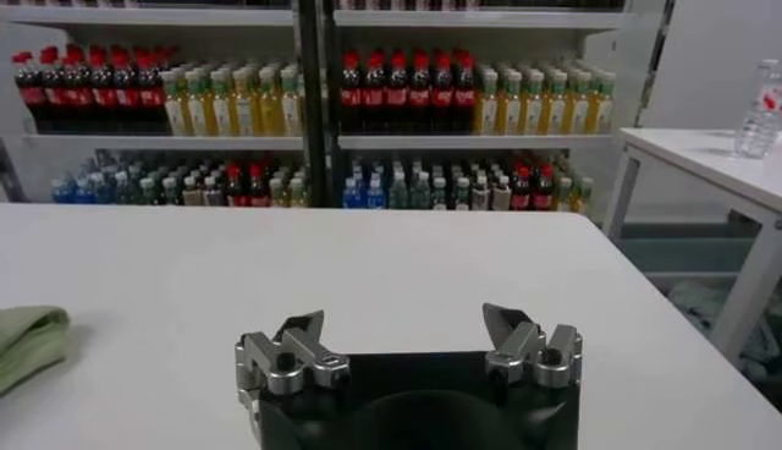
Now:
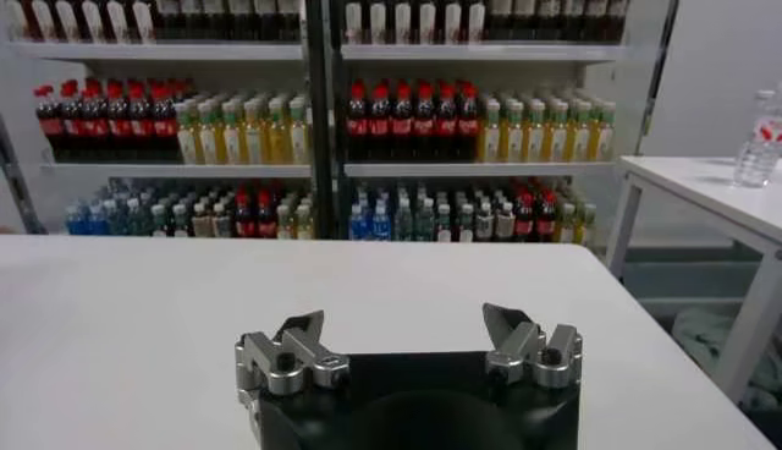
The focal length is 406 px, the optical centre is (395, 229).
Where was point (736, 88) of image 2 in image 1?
[738, 60]
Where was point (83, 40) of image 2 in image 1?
[62, 3]
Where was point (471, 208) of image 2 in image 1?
[467, 182]
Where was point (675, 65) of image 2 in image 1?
[677, 36]
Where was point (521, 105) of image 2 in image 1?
[519, 75]
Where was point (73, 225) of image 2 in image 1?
[60, 199]
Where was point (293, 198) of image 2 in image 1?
[286, 172]
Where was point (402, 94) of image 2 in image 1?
[397, 64]
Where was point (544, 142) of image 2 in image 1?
[542, 114]
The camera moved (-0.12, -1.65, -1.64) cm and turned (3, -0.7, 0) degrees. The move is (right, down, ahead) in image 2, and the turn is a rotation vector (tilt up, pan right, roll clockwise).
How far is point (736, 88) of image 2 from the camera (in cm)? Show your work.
Same point in image 1: (738, 60)
Lens distortion: small
Corrected for the turn = (738, 60) rotated by (-3, 0.7, 0) degrees = (740, 83)
Shift in y = 83 − 88 = -5 px, too small to triangulate
Depth by eye ≈ 178.0 cm
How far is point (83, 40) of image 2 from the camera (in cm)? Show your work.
Same point in image 1: (62, 3)
Lens distortion: small
Corrected for the turn = (62, 3) rotated by (-3, 0.7, 0) degrees = (79, 32)
Shift in y = 32 − 40 = -8 px, too small to triangulate
Depth by eye ≈ 122.0 cm
